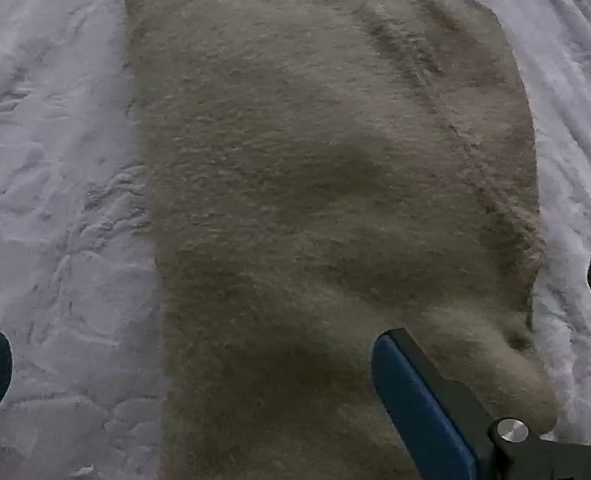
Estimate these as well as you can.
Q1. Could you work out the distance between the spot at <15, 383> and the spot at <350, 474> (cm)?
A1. Around 15.5 cm

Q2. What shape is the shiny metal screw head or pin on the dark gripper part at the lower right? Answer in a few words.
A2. Round, like a disc

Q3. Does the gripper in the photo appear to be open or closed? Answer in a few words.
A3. It appears open

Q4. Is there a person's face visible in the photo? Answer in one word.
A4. No

